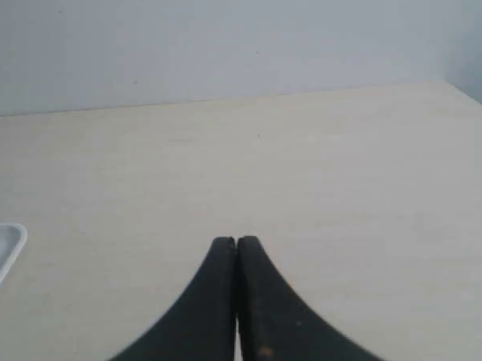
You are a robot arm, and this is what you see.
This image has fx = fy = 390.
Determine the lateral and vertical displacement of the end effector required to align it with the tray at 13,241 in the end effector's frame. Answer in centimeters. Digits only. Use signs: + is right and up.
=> [-22.0, -14.9]
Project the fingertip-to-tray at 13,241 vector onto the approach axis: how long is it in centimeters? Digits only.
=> 24.9
